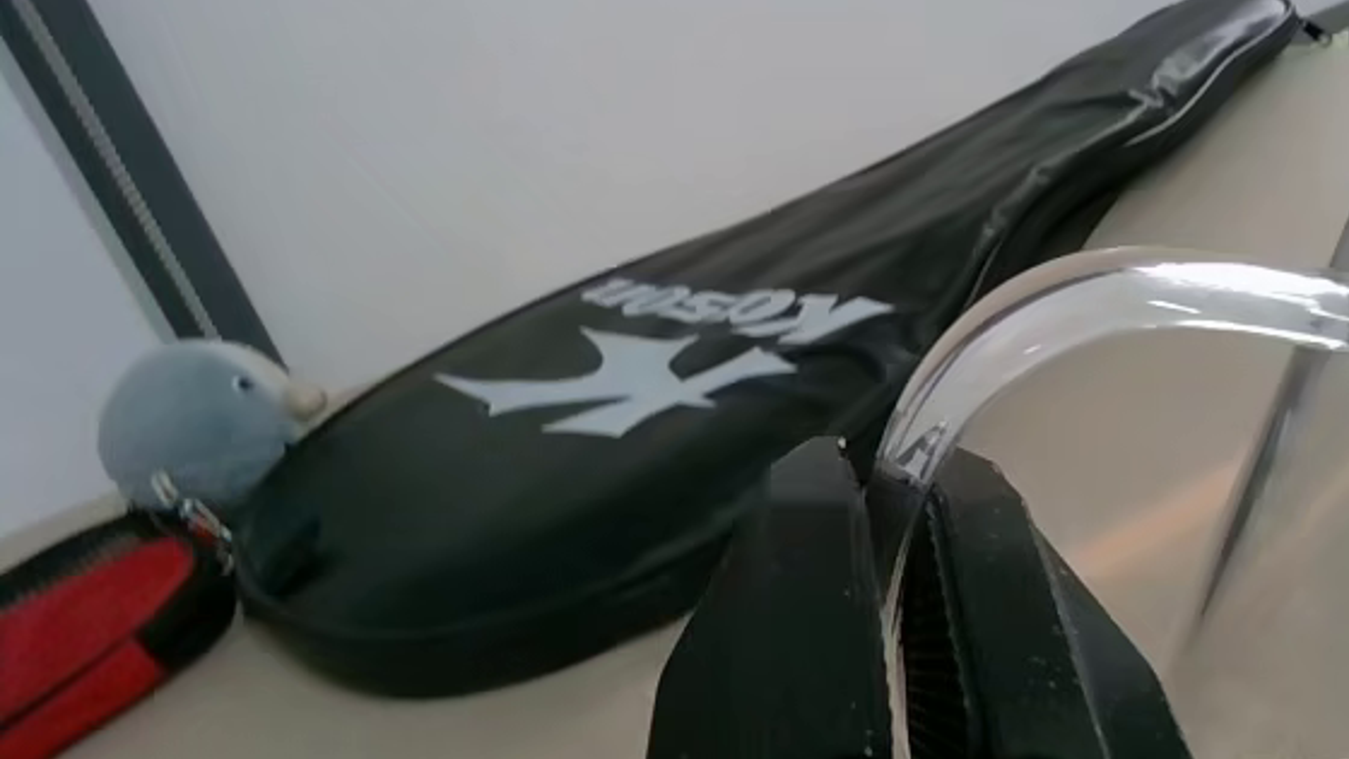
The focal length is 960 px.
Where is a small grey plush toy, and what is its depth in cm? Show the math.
Location: (205, 413)
Opposite edges: (127, 499), (258, 354)
Size in pixels = sqrt((258 - 127)**2 + (499 - 354)**2) = 195 px
True size ~ 6.9 cm
Depth = focal length * true size / size in pixels = 960 * 6.9 / 195 = 34.0 cm
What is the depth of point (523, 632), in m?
0.24
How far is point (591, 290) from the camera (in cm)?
43.7
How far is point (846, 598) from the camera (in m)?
0.07
